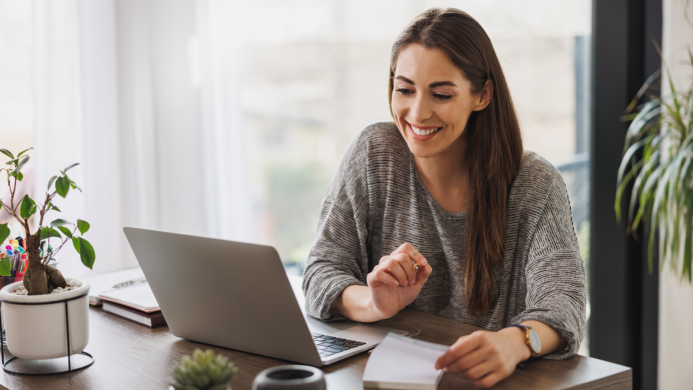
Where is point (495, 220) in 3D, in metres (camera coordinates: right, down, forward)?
(0.33, 0.06, 1.31)

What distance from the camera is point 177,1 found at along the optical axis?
2.54 m

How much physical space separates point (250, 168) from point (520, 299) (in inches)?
79.0

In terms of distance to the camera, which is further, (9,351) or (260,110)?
(260,110)

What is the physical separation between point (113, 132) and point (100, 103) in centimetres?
13

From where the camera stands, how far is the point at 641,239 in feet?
5.71

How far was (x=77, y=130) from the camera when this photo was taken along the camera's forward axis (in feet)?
7.63

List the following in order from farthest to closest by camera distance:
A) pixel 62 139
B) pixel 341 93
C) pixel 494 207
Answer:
pixel 341 93 → pixel 62 139 → pixel 494 207

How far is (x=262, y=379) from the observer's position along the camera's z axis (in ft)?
2.21

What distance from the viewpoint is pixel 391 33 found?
2951 mm

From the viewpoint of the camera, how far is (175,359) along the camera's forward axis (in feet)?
3.18

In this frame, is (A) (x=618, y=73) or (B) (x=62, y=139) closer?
(A) (x=618, y=73)

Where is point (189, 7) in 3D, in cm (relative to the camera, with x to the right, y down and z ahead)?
(-67, -80, 256)

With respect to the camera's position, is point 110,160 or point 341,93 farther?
point 341,93

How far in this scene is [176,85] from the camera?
2594mm

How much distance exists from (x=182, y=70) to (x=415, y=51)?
61.7 inches

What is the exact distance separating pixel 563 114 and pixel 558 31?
0.32m

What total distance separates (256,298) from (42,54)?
5.76 ft

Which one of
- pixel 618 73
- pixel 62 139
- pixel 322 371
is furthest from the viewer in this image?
pixel 62 139

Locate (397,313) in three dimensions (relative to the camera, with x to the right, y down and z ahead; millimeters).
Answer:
(99, 230, 1167)

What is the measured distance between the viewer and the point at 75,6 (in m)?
2.28

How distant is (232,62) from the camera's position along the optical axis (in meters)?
2.68

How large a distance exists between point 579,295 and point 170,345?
73 cm
